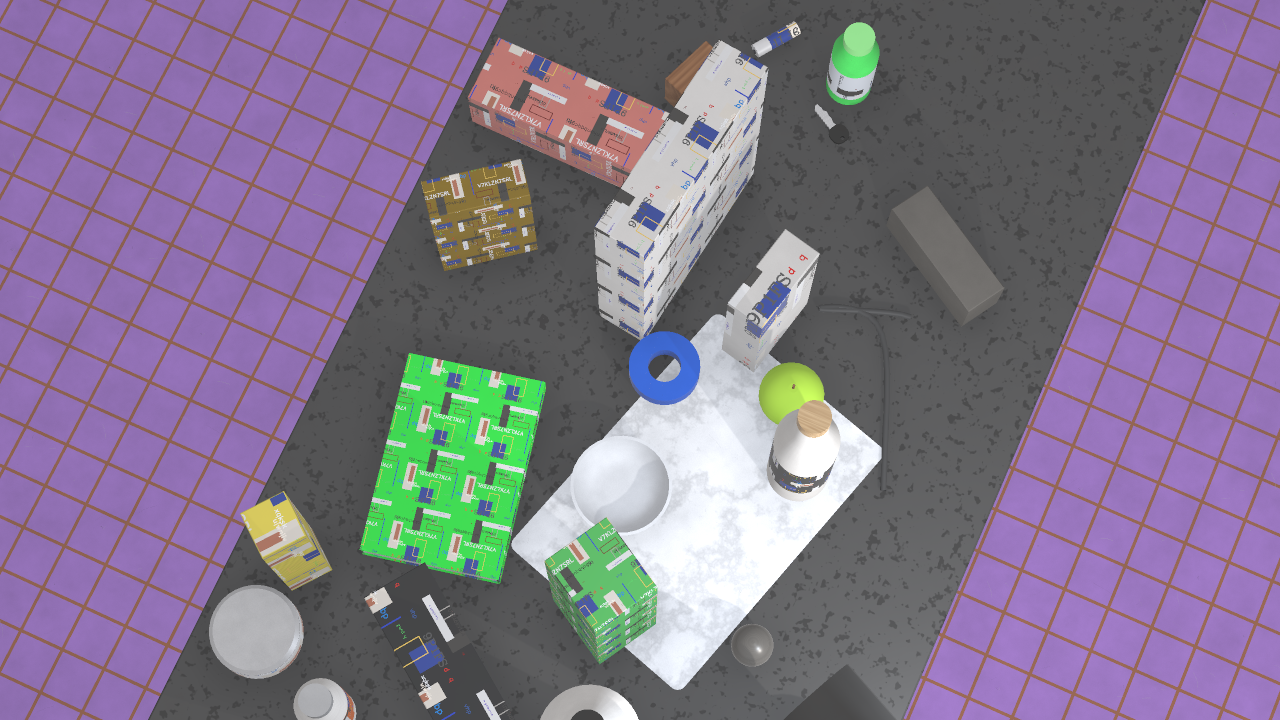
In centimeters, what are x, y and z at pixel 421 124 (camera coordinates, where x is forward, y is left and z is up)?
(319.7, 29.5, 31.8)

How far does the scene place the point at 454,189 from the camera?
7.133 feet

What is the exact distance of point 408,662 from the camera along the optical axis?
203.0cm

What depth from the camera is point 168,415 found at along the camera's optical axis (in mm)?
3097

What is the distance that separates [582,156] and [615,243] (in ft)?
0.932

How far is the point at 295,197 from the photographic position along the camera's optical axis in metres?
3.172

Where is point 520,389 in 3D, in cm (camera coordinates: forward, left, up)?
(227.7, 11.5, -2.8)

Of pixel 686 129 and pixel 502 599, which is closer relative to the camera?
pixel 686 129

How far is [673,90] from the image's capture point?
2.332 m

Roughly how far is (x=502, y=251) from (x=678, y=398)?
0.226 m

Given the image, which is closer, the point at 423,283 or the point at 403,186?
the point at 423,283

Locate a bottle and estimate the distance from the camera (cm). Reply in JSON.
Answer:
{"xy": [323, 701], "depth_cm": 211.4}

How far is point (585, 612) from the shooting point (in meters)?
2.023

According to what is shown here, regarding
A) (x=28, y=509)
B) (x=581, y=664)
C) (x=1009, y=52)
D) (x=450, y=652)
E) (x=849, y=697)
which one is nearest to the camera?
(x=849, y=697)

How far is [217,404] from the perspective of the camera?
122.07 inches

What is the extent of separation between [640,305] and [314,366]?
3.339 feet

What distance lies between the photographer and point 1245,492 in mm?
3072

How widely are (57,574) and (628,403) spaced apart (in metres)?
1.075
